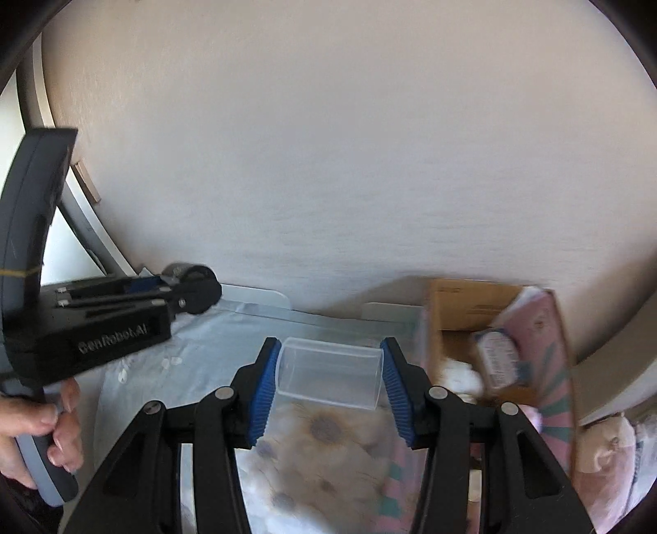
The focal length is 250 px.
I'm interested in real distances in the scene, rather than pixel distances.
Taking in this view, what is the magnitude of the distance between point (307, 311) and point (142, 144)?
0.881ft

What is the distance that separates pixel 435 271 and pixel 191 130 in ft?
0.800

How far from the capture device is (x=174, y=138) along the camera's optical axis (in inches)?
6.37

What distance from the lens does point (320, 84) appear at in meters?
0.119

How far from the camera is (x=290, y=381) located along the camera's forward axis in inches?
3.85

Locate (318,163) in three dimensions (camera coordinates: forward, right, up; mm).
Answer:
(164, -7, 81)

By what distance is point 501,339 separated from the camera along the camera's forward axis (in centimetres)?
22.8

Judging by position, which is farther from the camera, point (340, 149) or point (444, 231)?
point (444, 231)

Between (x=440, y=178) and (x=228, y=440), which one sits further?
(x=440, y=178)

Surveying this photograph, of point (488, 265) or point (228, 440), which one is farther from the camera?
point (488, 265)

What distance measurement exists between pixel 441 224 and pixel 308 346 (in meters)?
0.139

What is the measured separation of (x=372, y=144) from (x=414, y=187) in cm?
4.2

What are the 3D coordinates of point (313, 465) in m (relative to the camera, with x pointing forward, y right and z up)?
(0.183, -0.013, -0.170)

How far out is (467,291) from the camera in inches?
8.41

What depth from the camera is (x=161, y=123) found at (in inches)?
5.92

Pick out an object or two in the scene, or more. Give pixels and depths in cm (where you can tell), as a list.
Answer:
- small packet (497, 362): 21.6 cm
- open cardboard box (464, 312): 23.2 cm
- clear plastic cup (329, 378)

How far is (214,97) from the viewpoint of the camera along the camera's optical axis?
0.435 ft

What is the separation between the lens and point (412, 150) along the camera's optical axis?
14.0 centimetres
